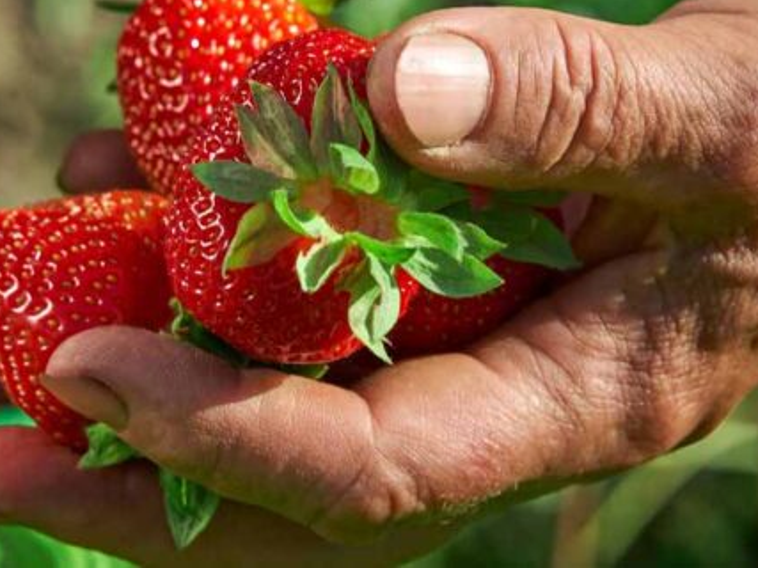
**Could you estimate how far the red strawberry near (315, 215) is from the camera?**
approx. 45.2 centimeters

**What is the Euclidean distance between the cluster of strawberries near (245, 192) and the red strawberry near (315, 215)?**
approx. 1.1 centimeters

